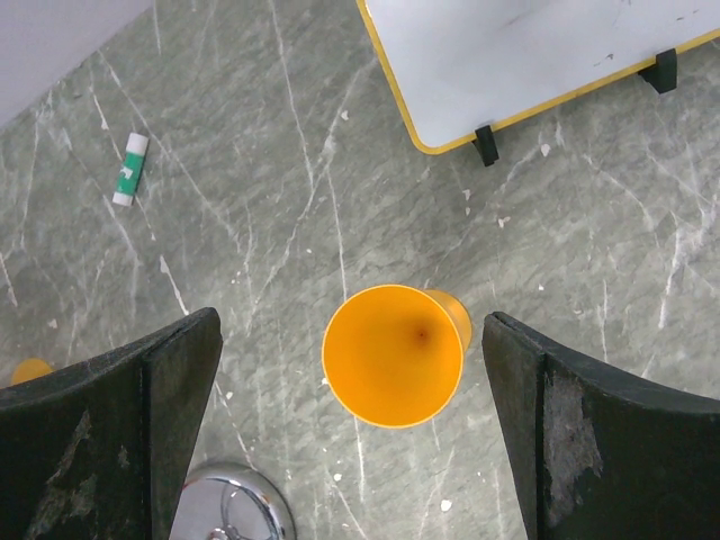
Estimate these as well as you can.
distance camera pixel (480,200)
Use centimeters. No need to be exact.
It's 41 cm away.
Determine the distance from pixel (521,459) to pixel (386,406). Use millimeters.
roughly 165 mm
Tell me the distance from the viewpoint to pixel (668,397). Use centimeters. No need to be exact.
Depth: 8 cm.
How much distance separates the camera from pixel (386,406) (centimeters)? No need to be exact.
27 cm from the camera.
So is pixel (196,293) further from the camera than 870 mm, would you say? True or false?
false
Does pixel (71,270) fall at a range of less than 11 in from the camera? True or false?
false
